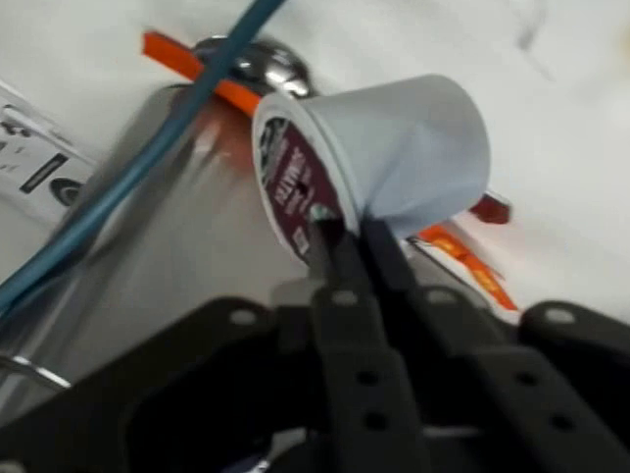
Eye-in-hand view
distance from the surface at x=342, y=112 to the surface at x=17, y=158 is roughly thirty-five centimetres
distance from the surface at x=41, y=144 to the surface at x=263, y=289 is roughly nineteen centimetres
distance from the surface at x=489, y=76 to the surface at x=60, y=56 is roughly twenty-three centimetres
The camera is separated from the surface at x=41, y=144 by forty-four centimetres.
The surface at x=263, y=289 appears at a camera distance of thirty-four centimetres.
Of the pair the surface at x=342, y=112 and the surface at x=17, y=158, the one farther out is the surface at x=17, y=158.
Comparing the surface at x=60, y=56 with the surface at x=489, y=76, the nearer to the camera is the surface at x=489, y=76.
The photo places the surface at x=551, y=232 at a depth of thirty-six centimetres.
